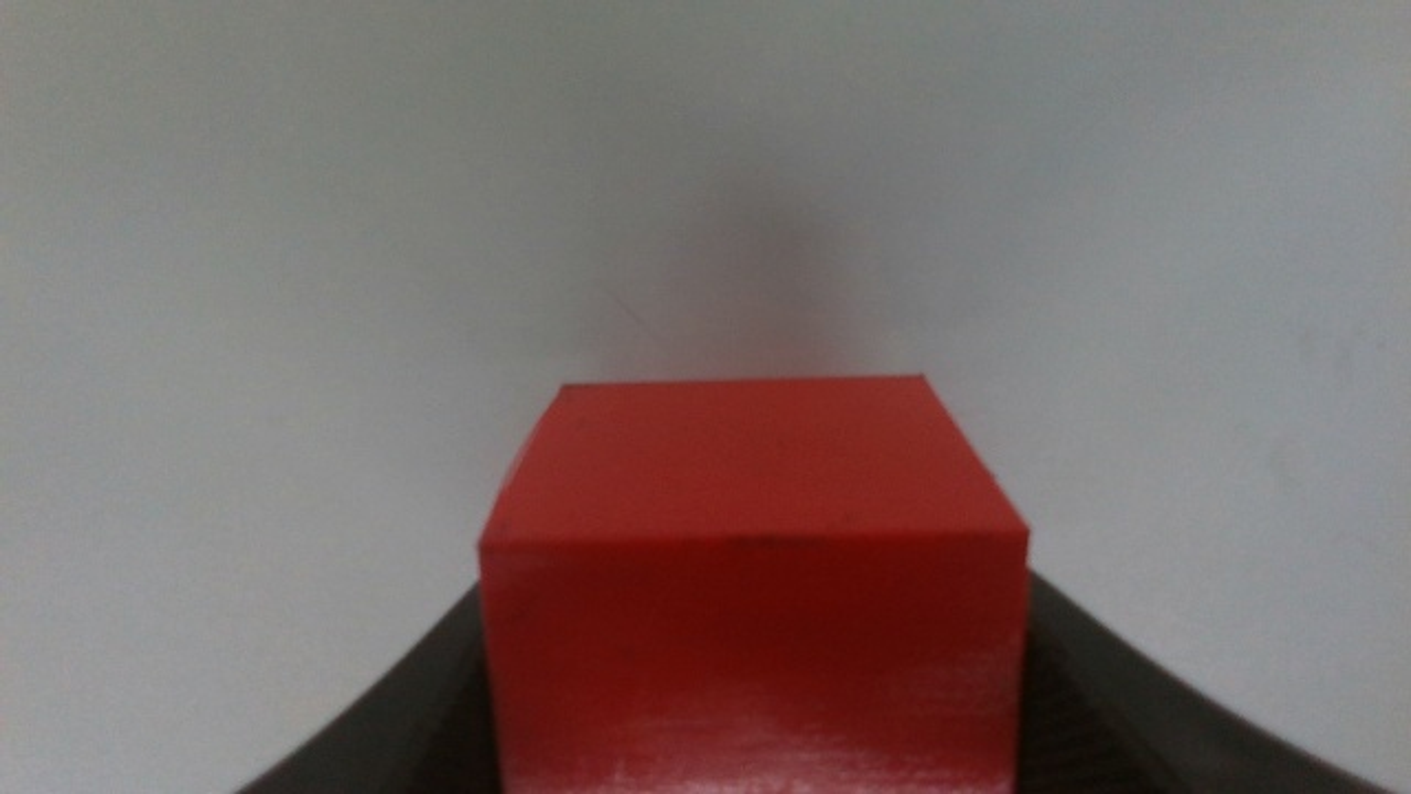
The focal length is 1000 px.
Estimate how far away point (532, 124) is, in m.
0.144
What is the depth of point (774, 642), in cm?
9.3
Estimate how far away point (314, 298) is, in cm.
14.8
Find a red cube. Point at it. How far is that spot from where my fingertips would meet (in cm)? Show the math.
Where the fingertips would meet: at (738, 657), depth ≈ 11.9 cm
Red cube: at (752, 578), depth ≈ 9.2 cm
Ahead = object depth − fingertip depth = 9.2 − 11.9 = -2.7 cm
Right of the fingertips ≈ 0.0 cm
Down from the fingertips ≈ -1.4 cm
Straight-line distance = √(ahead² + right² + down²) = √((-2.7)² + 0.0² + (-1.4)²) = 3.0 cm
